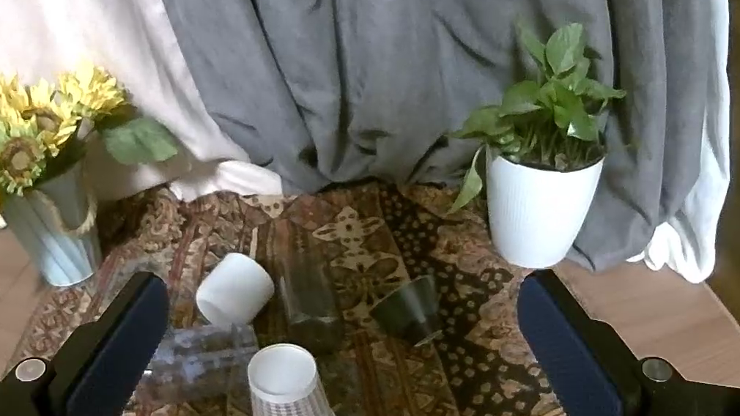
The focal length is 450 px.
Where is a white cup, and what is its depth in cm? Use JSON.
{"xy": [236, 288], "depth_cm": 44.3}
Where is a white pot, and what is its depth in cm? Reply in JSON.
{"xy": [541, 209], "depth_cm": 45.0}
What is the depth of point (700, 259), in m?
0.43
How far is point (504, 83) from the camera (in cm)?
57.8
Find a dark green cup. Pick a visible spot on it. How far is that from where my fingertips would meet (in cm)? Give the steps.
Where the fingertips would meet: at (343, 272), depth ≈ 12.9 cm
Dark green cup: at (409, 307), depth ≈ 40.7 cm
Ahead = object depth − fingertip depth = 40.7 − 12.9 = 27.8 cm
Right of the fingertips ≈ 6.4 cm
Down from the fingertips ≈ 11.5 cm
Straight-line distance = √(ahead² + right² + down²) = √(27.8² + 6.4² + 11.5²) = 30.8 cm
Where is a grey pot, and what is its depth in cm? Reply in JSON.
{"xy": [47, 225], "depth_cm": 46.0}
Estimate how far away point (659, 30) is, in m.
0.35
